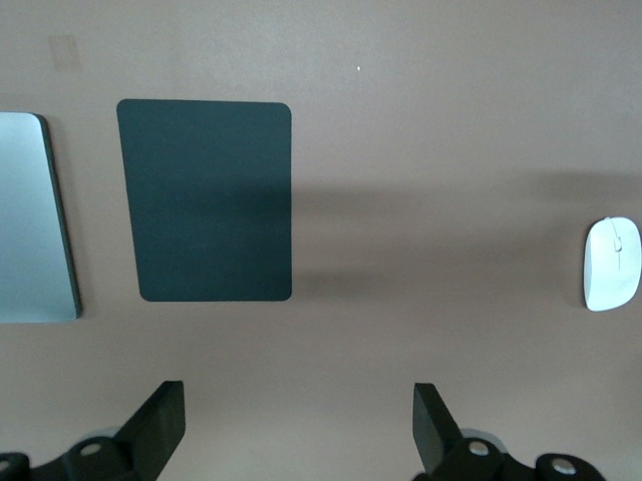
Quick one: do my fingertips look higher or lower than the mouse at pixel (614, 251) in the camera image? Lower.
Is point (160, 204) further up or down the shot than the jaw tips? Up.
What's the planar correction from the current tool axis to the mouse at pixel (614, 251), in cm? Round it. Right 33 centimeters, up 3 centimeters.
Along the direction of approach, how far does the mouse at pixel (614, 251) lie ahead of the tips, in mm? 264 millimeters.
